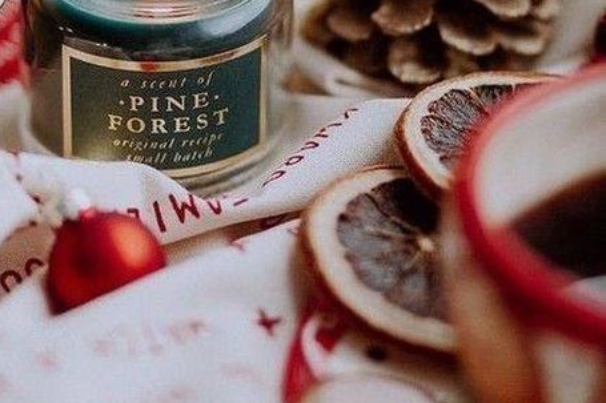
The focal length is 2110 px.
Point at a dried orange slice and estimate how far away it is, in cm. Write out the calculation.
Pixel: (381, 254)
Endpoints: (341, 178), (429, 349)
Span in the image = sqrt((429 - 341)^2 + (349 - 178)^2) = 192 px
Actual span ≈ 4.5 cm
Distance from the camera = focal length * actual span / span in the image = 2110 * 4.5 / 192 = 49.5 cm
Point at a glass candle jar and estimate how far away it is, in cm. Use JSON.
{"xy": [159, 12], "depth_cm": 54.9}
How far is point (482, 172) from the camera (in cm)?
44.4
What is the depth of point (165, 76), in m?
0.549
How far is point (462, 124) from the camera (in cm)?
53.4
